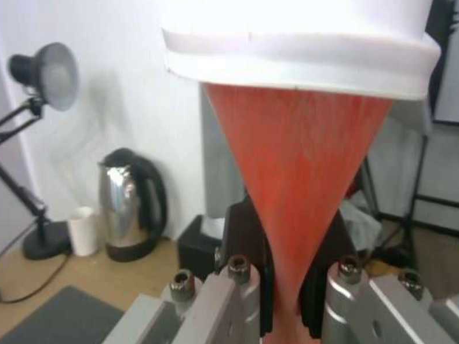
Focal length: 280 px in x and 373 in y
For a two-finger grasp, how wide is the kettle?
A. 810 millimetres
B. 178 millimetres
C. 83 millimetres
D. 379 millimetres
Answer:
B
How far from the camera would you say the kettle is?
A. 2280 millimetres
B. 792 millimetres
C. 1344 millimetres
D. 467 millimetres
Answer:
B
